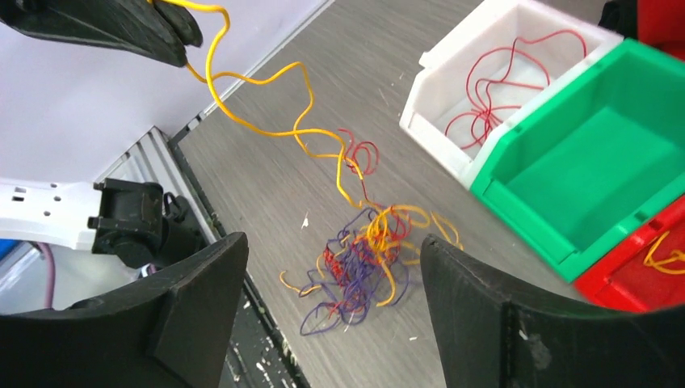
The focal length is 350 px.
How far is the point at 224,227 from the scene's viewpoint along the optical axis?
0.504 meters

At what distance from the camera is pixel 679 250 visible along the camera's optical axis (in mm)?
289

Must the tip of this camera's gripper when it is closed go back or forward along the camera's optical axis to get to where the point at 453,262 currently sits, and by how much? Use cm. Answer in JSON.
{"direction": "back", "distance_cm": 4.2}

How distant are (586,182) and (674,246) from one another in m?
0.084

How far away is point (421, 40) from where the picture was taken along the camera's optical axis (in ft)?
1.660

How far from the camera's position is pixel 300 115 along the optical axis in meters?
0.533

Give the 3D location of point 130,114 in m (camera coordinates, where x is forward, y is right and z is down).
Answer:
(0.646, -0.387, -0.156)

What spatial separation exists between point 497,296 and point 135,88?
2.329 ft

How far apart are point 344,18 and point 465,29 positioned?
226 mm

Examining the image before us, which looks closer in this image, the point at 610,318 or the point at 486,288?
the point at 610,318

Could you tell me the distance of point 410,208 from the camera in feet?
1.316

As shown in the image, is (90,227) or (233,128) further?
(233,128)

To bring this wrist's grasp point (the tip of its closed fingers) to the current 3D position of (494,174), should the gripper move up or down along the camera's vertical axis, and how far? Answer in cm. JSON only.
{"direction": "up", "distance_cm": 4.1}

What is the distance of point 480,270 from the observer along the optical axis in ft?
0.327

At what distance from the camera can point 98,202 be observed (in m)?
0.373

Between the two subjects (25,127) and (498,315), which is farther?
(25,127)

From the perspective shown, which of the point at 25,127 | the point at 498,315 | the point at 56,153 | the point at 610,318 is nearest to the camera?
the point at 610,318

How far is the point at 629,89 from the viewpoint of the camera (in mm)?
322

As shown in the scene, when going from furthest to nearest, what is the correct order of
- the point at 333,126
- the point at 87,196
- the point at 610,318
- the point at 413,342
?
the point at 333,126, the point at 87,196, the point at 413,342, the point at 610,318

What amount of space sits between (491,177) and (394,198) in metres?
0.118

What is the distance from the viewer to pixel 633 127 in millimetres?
343

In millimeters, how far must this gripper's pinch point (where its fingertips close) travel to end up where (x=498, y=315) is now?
82

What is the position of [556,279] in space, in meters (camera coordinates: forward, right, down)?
(0.318, 0.200, 0.074)

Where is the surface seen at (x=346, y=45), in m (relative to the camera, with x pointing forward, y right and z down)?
(0.565, 0.014, -0.247)

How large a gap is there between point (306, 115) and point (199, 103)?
0.978 ft

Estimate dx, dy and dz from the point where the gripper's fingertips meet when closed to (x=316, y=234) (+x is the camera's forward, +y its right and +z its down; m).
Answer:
(0.290, -0.025, 0.027)

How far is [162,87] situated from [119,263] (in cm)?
32.5
